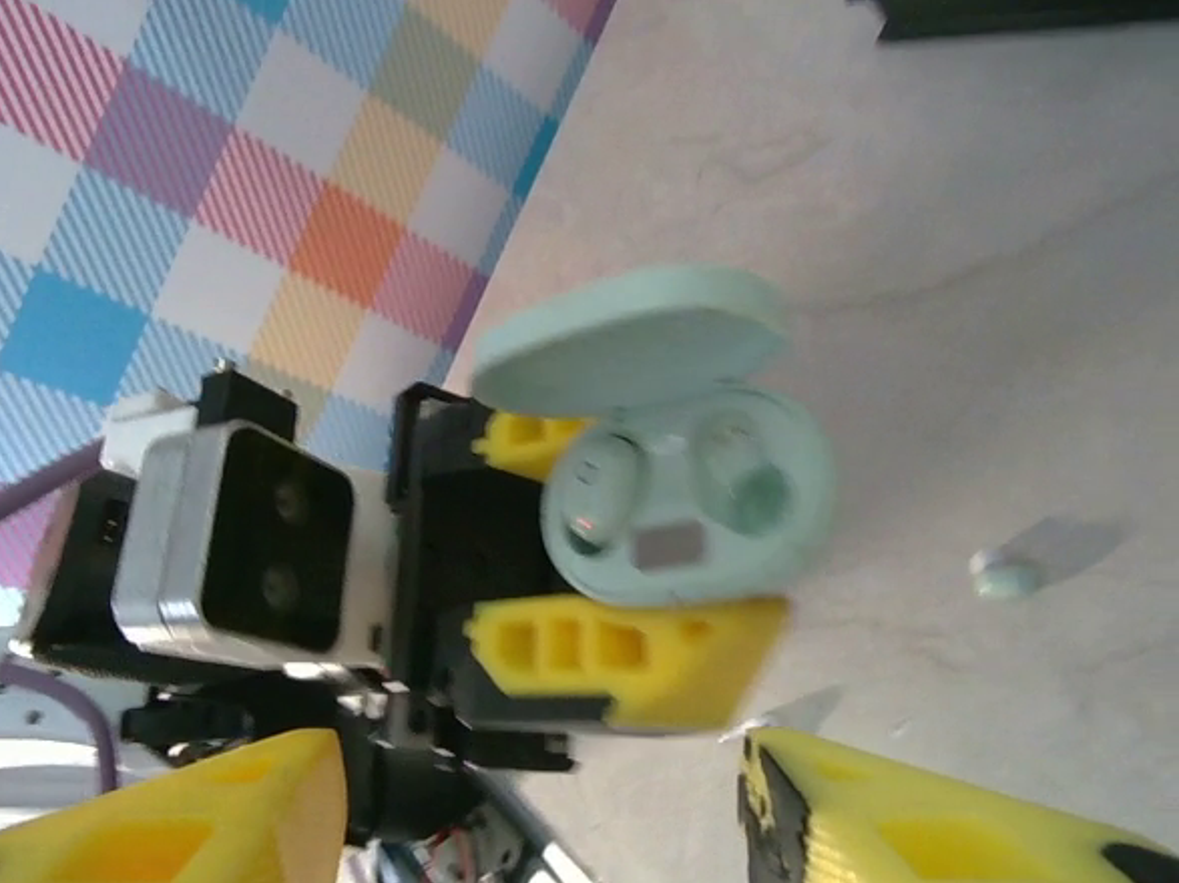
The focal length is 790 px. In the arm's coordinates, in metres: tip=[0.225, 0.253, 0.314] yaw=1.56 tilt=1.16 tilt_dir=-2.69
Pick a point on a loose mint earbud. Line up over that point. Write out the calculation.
Loose mint earbud: at (1009, 572)
Where the gripper would land: (1159, 860)
Error right in the picture ≈ -0.016 m
Error up in the picture ≈ 0.112 m
Picture right, in the arm's axes = (cos(yaw), sin(yaw)) = (cos(1.56), sin(1.56)) = (0.011, 1.000)
Picture up, in the arm's axes = (-sin(yaw), cos(yaw)) = (-1.000, 0.011)
Move = error right × picture right + error up × picture up = -0.016 × (0.011, 1.000) + 0.112 × (-1.000, 0.011) = (-0.112, -0.015) m
New position = tip + move = (0.225, 0.253) + (-0.112, -0.015) = (0.113, 0.238) m
Length of the move = √((-0.112)² + (-0.015)²) = 0.113 m
Lined up to begin with (within 0.02 m)? 0.113 ≥ 0.02, so no
